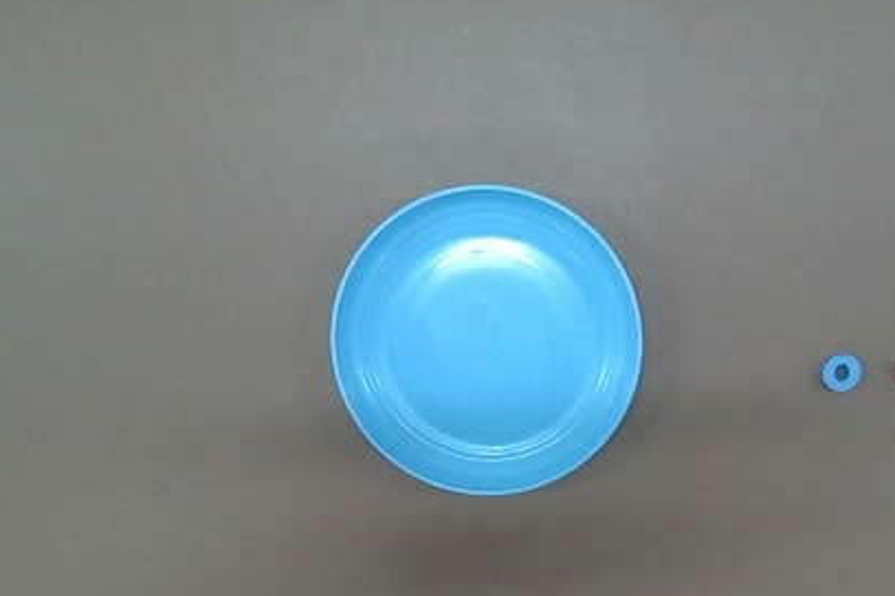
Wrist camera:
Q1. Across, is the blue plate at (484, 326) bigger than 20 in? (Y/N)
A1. N.

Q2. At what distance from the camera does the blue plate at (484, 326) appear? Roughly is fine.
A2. Depth: 0.56 m.

